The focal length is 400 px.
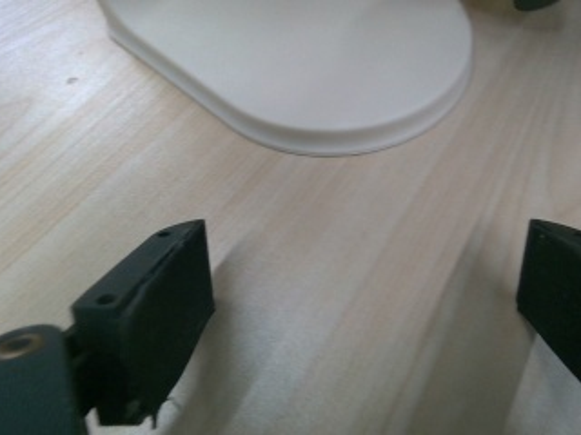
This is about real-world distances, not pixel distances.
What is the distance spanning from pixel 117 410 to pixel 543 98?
155 mm

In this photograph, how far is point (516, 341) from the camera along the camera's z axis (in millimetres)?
94

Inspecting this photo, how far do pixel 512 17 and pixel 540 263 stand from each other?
131 mm

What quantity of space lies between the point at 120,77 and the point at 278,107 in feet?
0.221

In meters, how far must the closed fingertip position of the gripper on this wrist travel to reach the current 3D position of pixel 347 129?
0.036

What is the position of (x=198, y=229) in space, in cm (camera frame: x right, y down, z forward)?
(-2.0, 0.3, 8.9)

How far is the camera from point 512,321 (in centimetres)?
9.7

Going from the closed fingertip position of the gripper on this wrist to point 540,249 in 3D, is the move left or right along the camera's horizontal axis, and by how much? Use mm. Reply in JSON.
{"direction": "right", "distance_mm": 32}

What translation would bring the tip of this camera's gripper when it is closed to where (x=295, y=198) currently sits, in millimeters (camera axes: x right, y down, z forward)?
(-19, -14, 12)

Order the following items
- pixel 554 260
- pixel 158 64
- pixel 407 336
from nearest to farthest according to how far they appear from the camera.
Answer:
pixel 554 260
pixel 407 336
pixel 158 64

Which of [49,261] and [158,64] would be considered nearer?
[49,261]

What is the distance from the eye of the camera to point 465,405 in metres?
0.089

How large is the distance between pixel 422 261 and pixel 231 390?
61 millimetres

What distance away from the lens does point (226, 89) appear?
0.131 meters

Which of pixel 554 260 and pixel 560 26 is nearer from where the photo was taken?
pixel 554 260

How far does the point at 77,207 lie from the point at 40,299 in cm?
2.9

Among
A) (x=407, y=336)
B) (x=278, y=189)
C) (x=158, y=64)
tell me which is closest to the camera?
(x=407, y=336)

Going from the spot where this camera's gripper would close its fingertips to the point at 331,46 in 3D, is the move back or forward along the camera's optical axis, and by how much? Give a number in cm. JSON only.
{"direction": "forward", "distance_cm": 2.5}

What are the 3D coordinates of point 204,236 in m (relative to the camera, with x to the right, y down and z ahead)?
(-0.019, 0.004, 0.092)

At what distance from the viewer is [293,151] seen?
0.132m

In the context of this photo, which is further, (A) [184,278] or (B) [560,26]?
(B) [560,26]

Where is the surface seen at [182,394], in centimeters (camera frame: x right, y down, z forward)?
(-2.6, 4.3, 9.9)

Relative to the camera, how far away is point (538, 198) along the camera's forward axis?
0.114m

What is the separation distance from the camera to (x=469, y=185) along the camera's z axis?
4.70 inches

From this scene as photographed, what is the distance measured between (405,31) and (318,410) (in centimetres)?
12.8

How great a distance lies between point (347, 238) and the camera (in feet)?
0.378

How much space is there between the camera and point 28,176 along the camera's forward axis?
5.24 inches
